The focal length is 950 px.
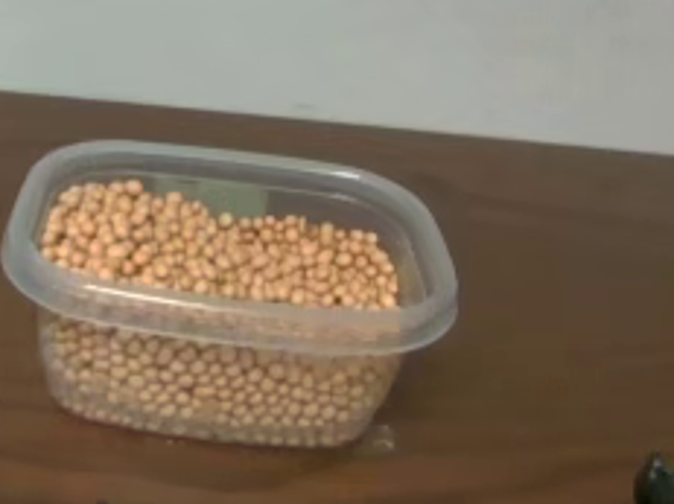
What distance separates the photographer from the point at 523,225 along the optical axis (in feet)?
1.83

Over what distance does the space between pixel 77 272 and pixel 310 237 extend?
0.12 metres

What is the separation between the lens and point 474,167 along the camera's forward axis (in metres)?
0.62

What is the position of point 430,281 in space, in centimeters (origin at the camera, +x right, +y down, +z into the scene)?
(3.1, 1.0, 34.8)

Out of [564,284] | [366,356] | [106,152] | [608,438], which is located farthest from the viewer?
[564,284]

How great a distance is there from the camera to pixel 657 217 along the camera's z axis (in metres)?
0.60

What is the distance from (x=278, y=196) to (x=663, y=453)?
18.2 cm

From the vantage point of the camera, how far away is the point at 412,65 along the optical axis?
0.63 m

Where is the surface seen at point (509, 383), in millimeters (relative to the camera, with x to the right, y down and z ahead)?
(70, 56, 426)

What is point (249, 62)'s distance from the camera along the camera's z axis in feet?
2.00

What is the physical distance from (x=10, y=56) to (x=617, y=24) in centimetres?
38.4

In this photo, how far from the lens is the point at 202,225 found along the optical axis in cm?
37.8

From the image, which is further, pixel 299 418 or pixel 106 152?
pixel 106 152

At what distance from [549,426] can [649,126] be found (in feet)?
1.11

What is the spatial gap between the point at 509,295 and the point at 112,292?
248mm

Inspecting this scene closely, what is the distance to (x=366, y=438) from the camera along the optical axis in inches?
14.71

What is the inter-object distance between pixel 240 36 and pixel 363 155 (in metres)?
0.11

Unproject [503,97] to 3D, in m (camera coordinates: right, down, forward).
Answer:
(0.104, -0.101, 0.655)

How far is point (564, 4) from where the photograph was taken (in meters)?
0.63

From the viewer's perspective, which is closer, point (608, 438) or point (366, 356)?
point (366, 356)

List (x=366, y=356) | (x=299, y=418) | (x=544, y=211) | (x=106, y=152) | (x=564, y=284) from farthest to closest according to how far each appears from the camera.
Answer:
(x=544, y=211) → (x=564, y=284) → (x=106, y=152) → (x=299, y=418) → (x=366, y=356)

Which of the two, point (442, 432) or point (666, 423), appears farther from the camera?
point (666, 423)

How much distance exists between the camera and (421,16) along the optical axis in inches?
24.25
